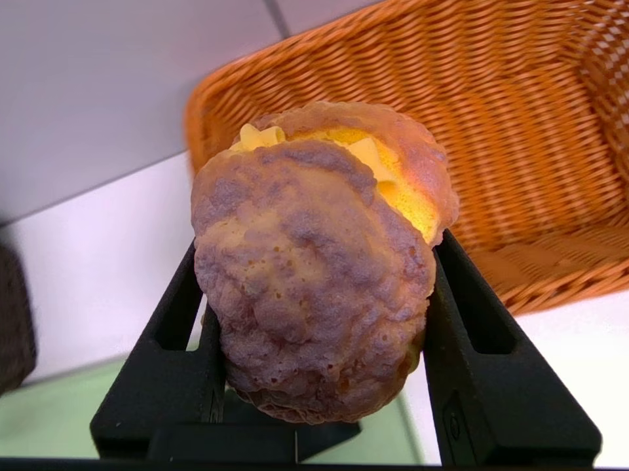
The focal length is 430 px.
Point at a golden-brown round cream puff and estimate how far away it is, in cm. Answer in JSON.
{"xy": [316, 261], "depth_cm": 8.2}
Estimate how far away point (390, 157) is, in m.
0.099
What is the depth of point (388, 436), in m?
0.299
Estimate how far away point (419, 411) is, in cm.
29.7
